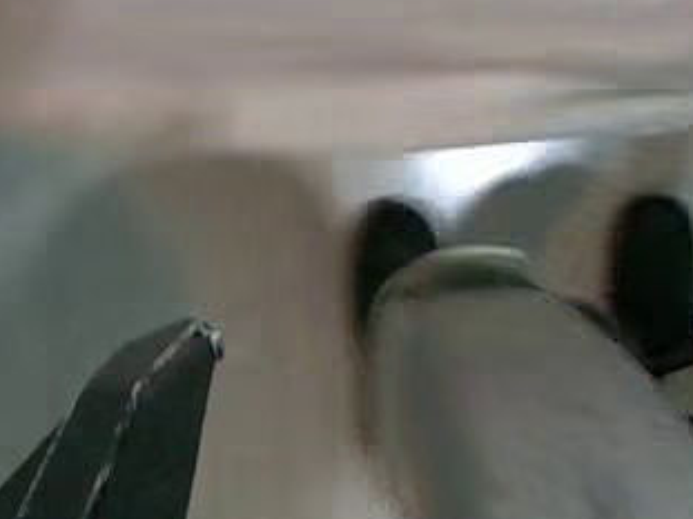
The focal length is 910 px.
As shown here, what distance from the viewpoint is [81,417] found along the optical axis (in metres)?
0.09

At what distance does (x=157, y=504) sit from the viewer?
89mm

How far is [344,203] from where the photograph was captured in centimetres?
68.7

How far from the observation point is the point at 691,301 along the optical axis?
648 mm

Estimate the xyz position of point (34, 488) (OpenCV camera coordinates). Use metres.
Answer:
(-0.026, 0.019, 0.081)

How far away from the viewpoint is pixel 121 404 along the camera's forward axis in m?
0.09

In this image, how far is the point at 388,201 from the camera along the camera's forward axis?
681mm

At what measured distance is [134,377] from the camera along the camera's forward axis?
0.09 m

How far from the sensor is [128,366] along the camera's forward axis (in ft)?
0.31

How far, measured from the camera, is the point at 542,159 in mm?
678
